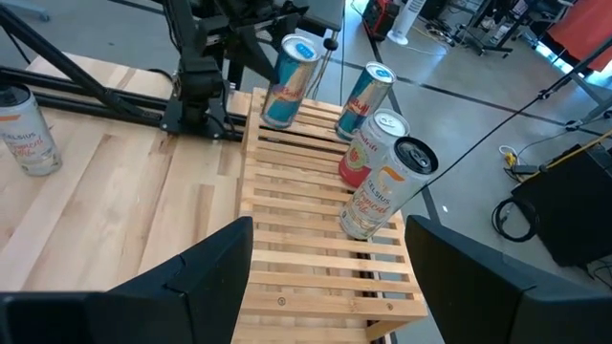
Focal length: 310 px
Using top-left origin pixel coordinates, which of the white can at column 396, row 181 or the red can at column 385, row 127 has the maximum vertical coordinate? Format: JSON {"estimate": "the white can"}
Scanning this photo from bottom to top, which of the red can at column 385, row 127 or the white can at column 396, row 181 do you reach last? Format: JSON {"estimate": "the red can"}
